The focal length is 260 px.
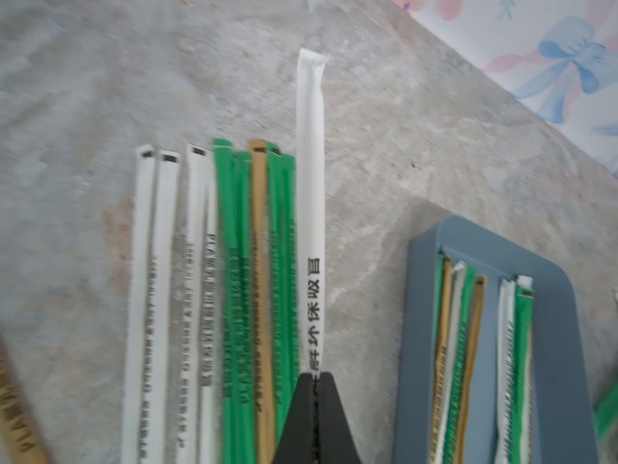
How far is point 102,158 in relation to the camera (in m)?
0.178

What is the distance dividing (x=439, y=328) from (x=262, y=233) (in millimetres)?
169

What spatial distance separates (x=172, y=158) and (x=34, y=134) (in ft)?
0.254

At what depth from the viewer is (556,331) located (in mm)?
256

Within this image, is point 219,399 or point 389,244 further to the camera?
point 389,244

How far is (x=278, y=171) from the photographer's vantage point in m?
0.216

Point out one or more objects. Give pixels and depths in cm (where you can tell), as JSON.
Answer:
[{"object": "white straw", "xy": [311, 192]}, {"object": "desk", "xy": [367, 178], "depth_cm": 25.4}]

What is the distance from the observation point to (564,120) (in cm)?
45.0

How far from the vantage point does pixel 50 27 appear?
19.0 centimetres

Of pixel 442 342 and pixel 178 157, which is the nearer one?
pixel 178 157

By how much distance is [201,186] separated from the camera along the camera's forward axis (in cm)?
19.1

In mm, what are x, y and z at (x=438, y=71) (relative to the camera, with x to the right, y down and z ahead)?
(175, -203, 349)

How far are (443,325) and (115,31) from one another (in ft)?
1.135

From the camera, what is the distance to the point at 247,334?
174 millimetres

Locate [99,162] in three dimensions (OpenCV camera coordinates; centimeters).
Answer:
(-13.8, -4.3, 17.7)

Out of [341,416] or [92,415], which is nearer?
[341,416]

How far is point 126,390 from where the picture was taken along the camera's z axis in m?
0.146

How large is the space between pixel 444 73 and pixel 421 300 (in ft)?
1.018
